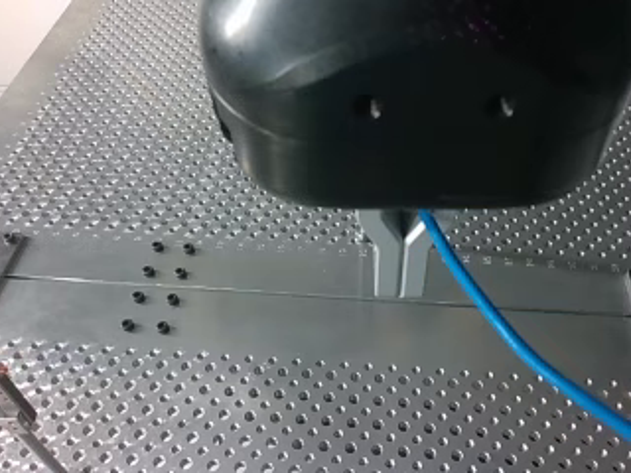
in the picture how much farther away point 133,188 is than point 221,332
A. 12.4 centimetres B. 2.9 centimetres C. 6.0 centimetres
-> A
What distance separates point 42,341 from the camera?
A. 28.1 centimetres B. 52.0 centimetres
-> B
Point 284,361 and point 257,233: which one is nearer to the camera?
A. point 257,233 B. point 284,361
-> B
